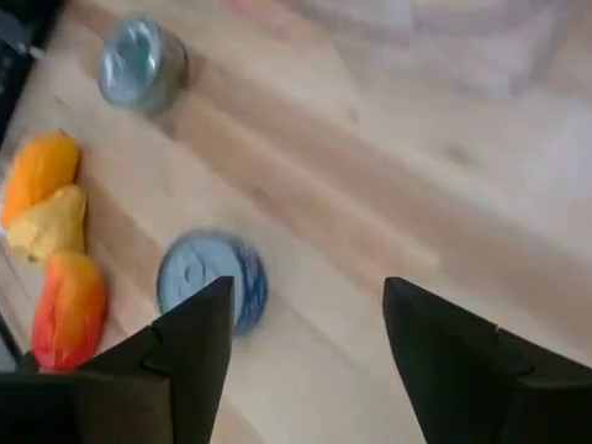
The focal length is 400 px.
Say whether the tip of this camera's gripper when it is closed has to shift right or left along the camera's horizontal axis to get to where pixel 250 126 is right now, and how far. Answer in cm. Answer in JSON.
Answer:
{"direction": "left", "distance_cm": 4.1}

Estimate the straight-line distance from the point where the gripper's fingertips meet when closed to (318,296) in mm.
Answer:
178

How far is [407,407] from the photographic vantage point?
24.9cm

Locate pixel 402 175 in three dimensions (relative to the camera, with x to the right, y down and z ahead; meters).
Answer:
(0.068, -0.030, 0.264)

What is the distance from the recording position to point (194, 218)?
1.137 feet

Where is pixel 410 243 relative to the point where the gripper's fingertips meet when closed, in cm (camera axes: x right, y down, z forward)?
(6.8, -0.5, 14.9)

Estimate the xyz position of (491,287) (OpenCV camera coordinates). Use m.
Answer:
(0.111, 0.038, 0.234)

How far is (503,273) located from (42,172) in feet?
1.381

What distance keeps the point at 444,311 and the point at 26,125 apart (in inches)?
23.09

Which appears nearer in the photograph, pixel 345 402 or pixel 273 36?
pixel 345 402

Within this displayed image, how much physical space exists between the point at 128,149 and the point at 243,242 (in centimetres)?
17.5

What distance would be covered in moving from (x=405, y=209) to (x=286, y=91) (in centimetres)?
13.2

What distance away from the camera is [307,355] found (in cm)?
28.4

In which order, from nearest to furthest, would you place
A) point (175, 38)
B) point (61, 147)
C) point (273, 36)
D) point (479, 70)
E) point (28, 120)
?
point (479, 70)
point (273, 36)
point (175, 38)
point (61, 147)
point (28, 120)

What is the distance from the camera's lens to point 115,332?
15.02 inches

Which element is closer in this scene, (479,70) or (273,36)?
(479,70)

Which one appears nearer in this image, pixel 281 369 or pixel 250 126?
pixel 281 369

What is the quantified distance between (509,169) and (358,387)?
16.3cm

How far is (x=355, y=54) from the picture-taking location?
288 mm

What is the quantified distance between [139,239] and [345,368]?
227 millimetres

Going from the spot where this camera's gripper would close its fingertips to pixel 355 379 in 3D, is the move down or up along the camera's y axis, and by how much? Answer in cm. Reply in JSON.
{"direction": "down", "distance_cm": 8.4}

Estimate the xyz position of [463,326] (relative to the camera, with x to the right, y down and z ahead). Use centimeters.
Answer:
(3.1, 1.9, 7.7)

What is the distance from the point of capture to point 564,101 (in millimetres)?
227

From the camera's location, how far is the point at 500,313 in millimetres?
231

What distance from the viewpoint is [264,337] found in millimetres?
302

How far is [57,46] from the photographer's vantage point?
0.484 m

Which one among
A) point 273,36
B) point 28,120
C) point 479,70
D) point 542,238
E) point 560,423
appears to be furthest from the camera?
point 28,120
